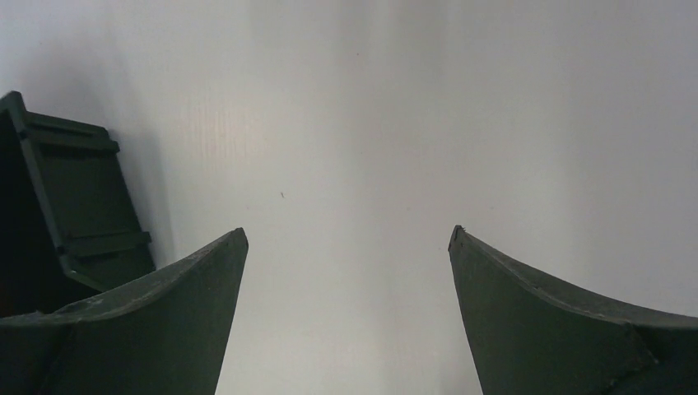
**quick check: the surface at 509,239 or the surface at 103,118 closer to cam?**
The surface at 509,239

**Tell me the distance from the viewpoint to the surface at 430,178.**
9.8 in

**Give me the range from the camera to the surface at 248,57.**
11.1 in

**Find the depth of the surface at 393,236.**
10.1 in

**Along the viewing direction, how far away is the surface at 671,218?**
8.4 in

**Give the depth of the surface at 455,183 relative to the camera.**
9.7 in

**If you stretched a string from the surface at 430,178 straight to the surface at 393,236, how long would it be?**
1.9 in

